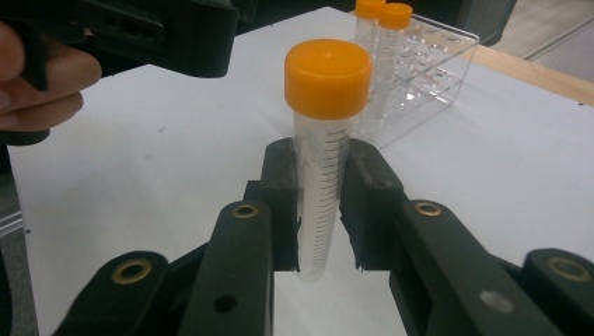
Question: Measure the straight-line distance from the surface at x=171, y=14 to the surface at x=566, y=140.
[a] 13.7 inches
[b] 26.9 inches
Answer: [a]

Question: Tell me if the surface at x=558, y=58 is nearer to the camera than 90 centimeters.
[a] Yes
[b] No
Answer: [b]

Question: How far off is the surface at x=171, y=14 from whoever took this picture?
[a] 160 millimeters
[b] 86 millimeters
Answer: [b]

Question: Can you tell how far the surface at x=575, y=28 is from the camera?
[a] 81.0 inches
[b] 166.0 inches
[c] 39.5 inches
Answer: [a]

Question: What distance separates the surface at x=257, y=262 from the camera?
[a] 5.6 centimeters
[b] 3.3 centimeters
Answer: [a]

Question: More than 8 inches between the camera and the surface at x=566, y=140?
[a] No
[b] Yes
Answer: [b]

